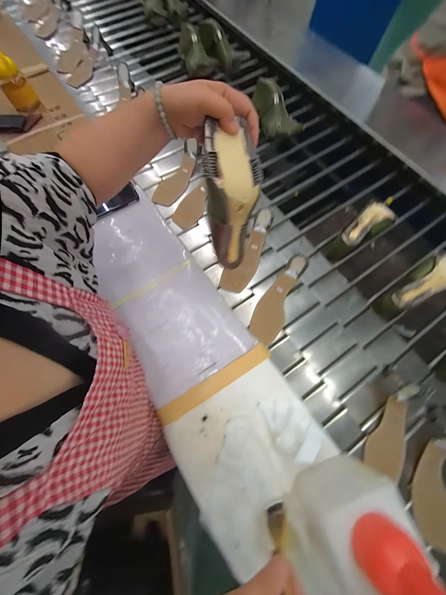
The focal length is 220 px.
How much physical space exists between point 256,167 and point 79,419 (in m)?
0.38

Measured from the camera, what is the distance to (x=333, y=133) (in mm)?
770

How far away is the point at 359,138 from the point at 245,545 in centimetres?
108.5

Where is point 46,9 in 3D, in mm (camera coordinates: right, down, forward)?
(-761, -1229, 897)

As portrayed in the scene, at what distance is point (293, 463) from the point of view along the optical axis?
38.8cm

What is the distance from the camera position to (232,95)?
29.5cm

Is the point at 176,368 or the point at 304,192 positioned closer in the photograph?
the point at 176,368

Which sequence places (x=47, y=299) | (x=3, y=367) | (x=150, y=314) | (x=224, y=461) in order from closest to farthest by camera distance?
(x=3, y=367)
(x=47, y=299)
(x=224, y=461)
(x=150, y=314)

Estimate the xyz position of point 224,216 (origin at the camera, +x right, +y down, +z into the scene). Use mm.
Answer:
(0, -130, 351)

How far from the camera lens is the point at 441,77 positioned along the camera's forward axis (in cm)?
77.0

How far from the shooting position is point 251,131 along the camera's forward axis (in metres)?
0.31

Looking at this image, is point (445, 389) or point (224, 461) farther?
point (445, 389)

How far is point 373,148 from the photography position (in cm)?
73.7

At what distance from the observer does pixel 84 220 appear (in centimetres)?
31.5

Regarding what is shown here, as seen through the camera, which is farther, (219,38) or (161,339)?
(219,38)

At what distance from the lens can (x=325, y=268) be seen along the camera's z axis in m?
0.60

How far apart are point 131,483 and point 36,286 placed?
0.47 meters

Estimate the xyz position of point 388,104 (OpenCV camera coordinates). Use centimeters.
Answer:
(66.9, -78.5, 93.6)

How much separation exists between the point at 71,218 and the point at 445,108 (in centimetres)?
122.6

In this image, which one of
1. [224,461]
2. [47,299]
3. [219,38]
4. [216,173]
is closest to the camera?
[47,299]

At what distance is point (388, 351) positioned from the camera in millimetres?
527

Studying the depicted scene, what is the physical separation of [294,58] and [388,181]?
655 millimetres

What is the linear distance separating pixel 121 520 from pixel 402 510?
59.1cm
